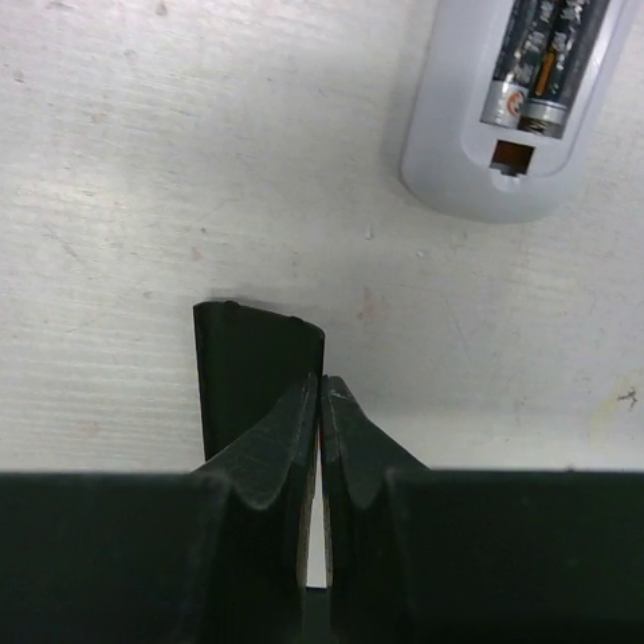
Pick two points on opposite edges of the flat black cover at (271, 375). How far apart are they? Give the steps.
Actual size ≈ 3.9 cm
Edges: (199, 381), (321, 371)
Apparent size = sqrt((321 - 199)^2 + (381 - 371)^2) = 122 px
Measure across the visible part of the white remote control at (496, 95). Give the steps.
Actual size ≈ 4.3 cm
Edges: (421, 77), (593, 119)
Apparent size = sqrt((593 - 421)^2 + (119 - 77)^2) = 177 px
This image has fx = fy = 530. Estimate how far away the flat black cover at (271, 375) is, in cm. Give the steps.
Distance = focal length * actual size / apparent size = 530 * 3.9 / 122 = 16.9 cm
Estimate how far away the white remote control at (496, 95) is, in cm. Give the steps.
Distance = focal length * actual size / apparent size = 530 * 4.3 / 177 = 12.9 cm
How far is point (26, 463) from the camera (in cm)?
17.8
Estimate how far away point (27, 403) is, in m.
0.169
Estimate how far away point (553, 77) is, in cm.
12.1
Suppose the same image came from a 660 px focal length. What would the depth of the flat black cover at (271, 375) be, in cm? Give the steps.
Distance = focal length * actual size / apparent size = 660 * 3.9 / 122 = 21.1 cm
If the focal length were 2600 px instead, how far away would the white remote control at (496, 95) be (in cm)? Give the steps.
Distance = focal length * actual size / apparent size = 2600 * 4.3 / 177 = 63.2 cm
